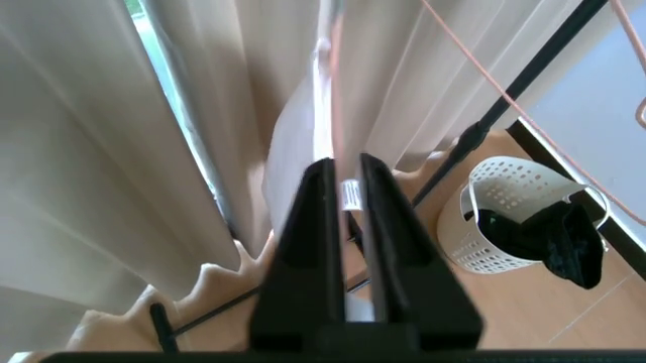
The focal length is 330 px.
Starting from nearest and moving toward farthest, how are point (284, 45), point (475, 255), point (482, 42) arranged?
point (284, 45) < point (482, 42) < point (475, 255)

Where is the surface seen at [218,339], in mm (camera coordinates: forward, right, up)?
(1098, -340, -531)

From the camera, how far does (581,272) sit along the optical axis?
0.969 metres

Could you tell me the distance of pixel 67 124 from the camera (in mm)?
391

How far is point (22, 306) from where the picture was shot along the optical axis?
0.791 metres

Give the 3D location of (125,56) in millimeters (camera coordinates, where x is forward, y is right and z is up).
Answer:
(350, -207, 133)

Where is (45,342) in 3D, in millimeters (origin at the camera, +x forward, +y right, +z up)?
(957, -801, -473)

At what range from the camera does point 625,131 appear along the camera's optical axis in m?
1.212

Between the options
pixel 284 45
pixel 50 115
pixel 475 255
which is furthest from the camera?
pixel 475 255

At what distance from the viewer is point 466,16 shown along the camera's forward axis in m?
0.650

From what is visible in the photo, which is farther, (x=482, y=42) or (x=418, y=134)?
(x=418, y=134)

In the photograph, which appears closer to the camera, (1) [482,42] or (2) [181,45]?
(2) [181,45]

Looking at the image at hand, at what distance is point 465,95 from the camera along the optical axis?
39.52 inches

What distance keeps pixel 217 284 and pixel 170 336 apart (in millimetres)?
215

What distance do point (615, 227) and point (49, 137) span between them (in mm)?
1834

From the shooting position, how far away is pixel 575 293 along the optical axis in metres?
1.287

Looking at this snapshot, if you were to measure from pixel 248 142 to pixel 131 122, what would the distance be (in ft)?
0.773

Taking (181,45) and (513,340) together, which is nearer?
(181,45)

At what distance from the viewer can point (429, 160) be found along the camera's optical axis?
1531 millimetres

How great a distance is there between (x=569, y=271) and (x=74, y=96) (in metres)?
1.228

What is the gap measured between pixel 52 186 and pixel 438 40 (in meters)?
0.724

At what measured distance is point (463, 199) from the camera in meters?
1.162

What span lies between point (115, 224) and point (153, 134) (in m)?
0.245
